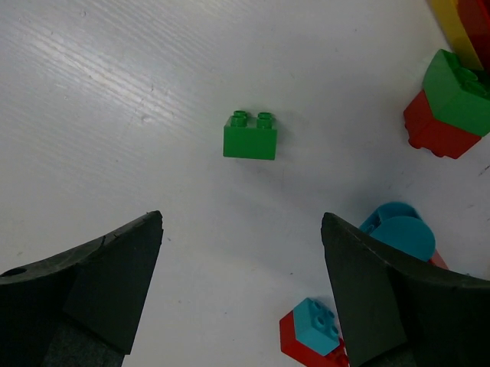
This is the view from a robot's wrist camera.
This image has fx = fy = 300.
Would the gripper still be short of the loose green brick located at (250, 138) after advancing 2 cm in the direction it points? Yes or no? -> yes
